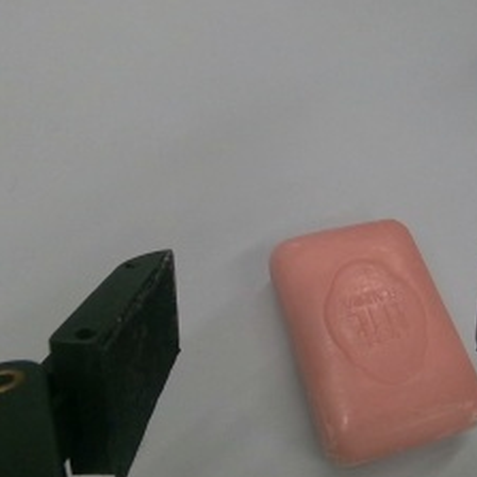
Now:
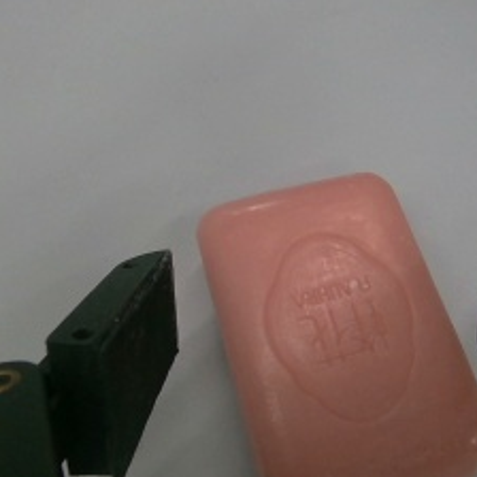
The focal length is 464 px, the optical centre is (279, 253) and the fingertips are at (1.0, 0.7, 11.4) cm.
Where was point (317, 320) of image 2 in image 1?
[360, 317]
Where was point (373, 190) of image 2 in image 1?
[395, 231]
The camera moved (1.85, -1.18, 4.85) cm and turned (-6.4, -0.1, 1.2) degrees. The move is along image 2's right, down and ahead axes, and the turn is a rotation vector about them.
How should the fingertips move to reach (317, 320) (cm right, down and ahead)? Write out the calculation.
Same point in image 1: (360, 317)
Lens distortion: small
Without the rotation = (360, 317) rotated by (6.4, 0.1, -1.2) degrees = (361, 263)
Parallax in y = 263 − 320 = -57 px
Pixels from centre = 263 − 253 = 10 px
Depth = (focal length × move down − pixels from centre × move ahead) / parallax = (464 × (-1.18) − 10 × 4.85) / (-57) = (-547.52 − 48.5) / (-57) = -596.02 / (-57) = 10.5 cm
Right of the camera = (x − centre x) × depth / focal length = (317 − 279) × 10.5 / 464 = 0.9 cm
Down from the camera = (y − centre y) × depth / focal length = (320 − 253) × 10.5 / 464 = 1.5 cm
Offset = (right, down, depth) − fingertips = (0.9, 1.5, 10.5) − (1.0, 0.7, 11.4) = (-0.1, 0.8, -0.9) cm
Between the fingers? yes
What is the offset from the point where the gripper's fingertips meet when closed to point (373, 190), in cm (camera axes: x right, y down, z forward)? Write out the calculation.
Same point in image 1: (395, 231)
Lens distortion: small
Without the rotation = (395, 231) rotated by (6.4, 0.1, -1.2) degrees = (396, 176)
Parallax in x = 396 − 373 = 23 px
Pixels from centre = 396 − 279 = 117 px
Depth = (focal length × move right − pixels from centre × move ahead) / parallax = (464 × 1.85 − 117 × 4.85) / 23 = (858.4 − 567.45) / 23 = 290.95 / 23 = 12.7 cm
Right of the camera = (x − centre x) × depth / focal length = (373 − 279) × 12.7 / 464 = 2.6 cm
Down from the camera = (y − centre y) × depth / focal length = (190 − 253) × 12.7 / 464 = -1.7 cm
Offset = (right, down, depth) − fingertips = (2.6, -1.7, 12.7) − (1.0, 0.7, 11.4) = (1.6, -2.4, 1.3) cm
Between the fingers? no
